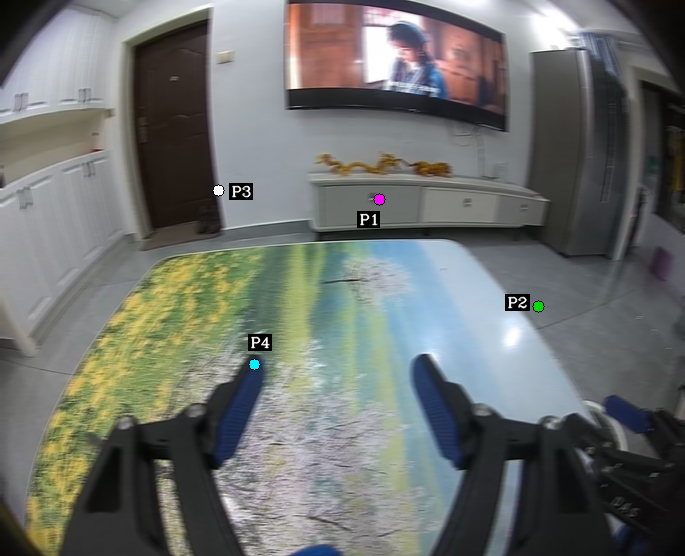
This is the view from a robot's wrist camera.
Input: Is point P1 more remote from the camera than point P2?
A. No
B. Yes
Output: B
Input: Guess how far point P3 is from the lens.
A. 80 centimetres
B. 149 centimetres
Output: B
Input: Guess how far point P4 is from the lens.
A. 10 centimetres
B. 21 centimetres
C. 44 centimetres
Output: A
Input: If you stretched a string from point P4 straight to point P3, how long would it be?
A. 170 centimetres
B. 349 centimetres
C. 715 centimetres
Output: A
